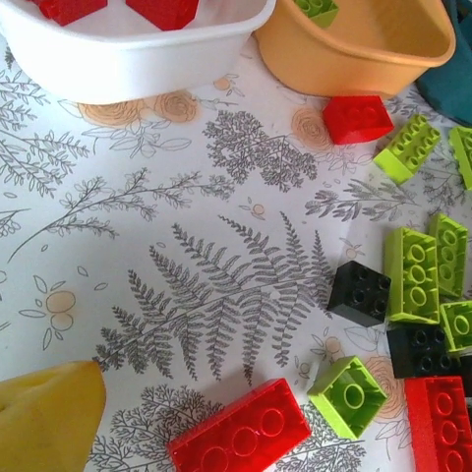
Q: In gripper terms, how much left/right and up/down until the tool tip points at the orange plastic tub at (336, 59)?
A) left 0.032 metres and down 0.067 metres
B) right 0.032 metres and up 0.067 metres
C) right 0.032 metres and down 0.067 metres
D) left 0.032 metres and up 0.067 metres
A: B) right 0.032 metres and up 0.067 metres
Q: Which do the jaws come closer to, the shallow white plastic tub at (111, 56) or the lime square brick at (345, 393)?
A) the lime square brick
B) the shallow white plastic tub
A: A) the lime square brick
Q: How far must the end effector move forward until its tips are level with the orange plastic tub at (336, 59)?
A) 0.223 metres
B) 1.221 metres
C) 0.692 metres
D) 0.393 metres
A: A) 0.223 metres
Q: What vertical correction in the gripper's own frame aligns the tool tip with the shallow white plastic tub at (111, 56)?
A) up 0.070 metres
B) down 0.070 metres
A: A) up 0.070 metres
